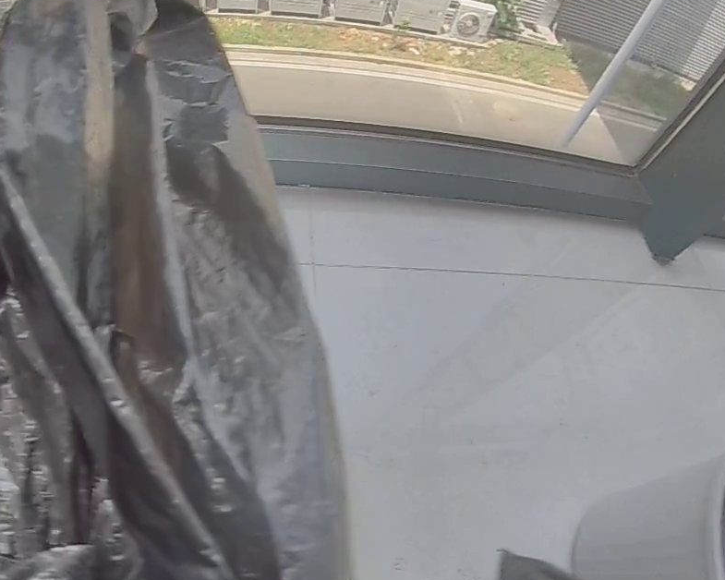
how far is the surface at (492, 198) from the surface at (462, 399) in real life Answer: 33.4 cm
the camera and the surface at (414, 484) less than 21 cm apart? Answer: No
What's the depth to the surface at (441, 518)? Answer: 51.3 cm
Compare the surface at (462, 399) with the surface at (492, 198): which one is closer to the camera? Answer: The surface at (462, 399)
